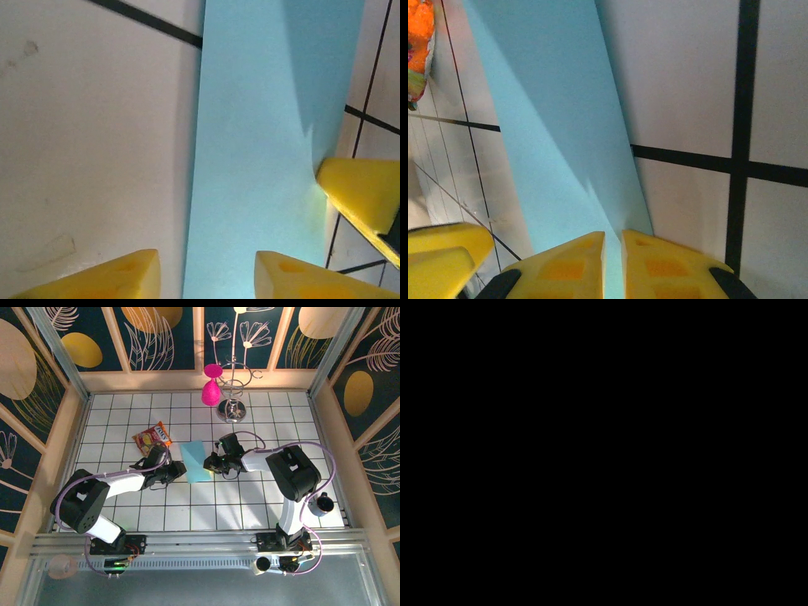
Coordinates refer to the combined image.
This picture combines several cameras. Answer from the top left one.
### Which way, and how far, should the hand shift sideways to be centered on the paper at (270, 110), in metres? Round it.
right: 0.03

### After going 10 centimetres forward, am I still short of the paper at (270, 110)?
No

